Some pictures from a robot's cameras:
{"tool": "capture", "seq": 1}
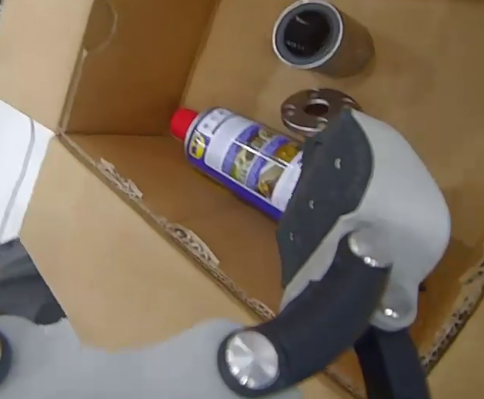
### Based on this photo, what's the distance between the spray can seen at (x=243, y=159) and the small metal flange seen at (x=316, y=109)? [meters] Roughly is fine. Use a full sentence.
In the real scene, the spray can seen at (x=243, y=159) and the small metal flange seen at (x=316, y=109) are separated by 0.08 m, point to point.

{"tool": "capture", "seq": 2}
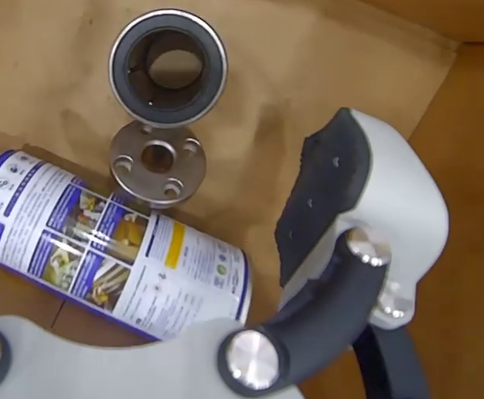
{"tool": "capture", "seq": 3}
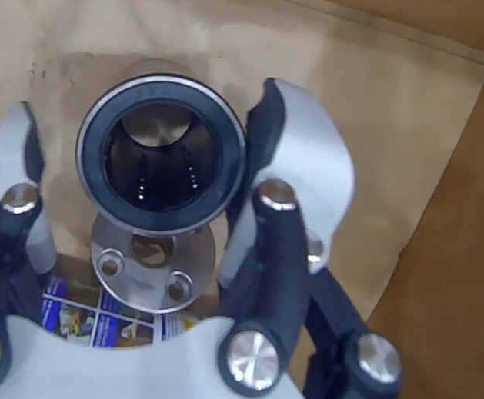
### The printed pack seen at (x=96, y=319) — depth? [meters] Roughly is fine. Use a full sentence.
Along the camera's viewing axis, the printed pack seen at (x=96, y=319) is 0.16 m out.

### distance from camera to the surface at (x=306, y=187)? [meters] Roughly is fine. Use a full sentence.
The estimated depth of the surface at (x=306, y=187) from the camera is 0.09 m.

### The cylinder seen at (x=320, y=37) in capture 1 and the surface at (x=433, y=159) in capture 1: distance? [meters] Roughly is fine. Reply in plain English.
Straight-line distance, the cylinder seen at (x=320, y=37) in capture 1 to the surface at (x=433, y=159) in capture 1: 0.12 m.

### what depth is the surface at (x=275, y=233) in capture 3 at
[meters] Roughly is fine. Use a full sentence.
The estimated depth of the surface at (x=275, y=233) in capture 3 from the camera is 0.08 m.

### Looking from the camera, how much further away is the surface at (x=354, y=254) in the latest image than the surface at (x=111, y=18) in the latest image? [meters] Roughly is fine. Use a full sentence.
Relative to the surface at (x=111, y=18) in the latest image, the surface at (x=354, y=254) in the latest image is further back by 0.07 m.

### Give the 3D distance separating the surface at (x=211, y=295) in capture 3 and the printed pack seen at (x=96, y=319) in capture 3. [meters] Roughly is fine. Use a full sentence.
The vector from the surface at (x=211, y=295) in capture 3 to the printed pack seen at (x=96, y=319) in capture 3 has a length of 0.07 m.

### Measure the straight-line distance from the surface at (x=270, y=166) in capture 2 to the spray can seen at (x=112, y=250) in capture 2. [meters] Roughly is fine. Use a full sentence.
As the crow flies, the surface at (x=270, y=166) in capture 2 to the spray can seen at (x=112, y=250) in capture 2 is 0.11 m.

